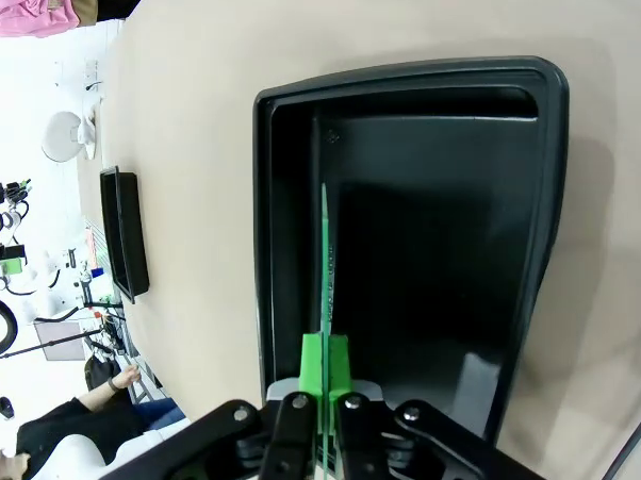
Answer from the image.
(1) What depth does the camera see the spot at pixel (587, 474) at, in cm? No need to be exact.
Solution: It's about 10 cm away.
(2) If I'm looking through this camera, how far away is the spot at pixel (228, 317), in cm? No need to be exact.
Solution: Estimated at 31 cm.
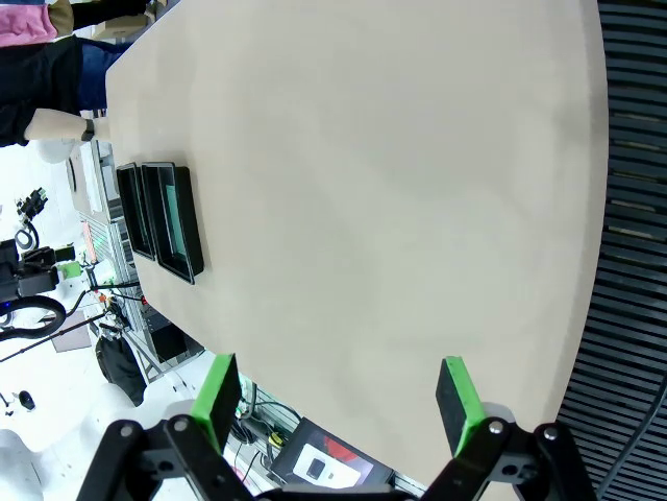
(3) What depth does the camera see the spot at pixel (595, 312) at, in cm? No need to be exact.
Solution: It's about 18 cm away.
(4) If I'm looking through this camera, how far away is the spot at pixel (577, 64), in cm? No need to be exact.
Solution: Estimated at 16 cm.
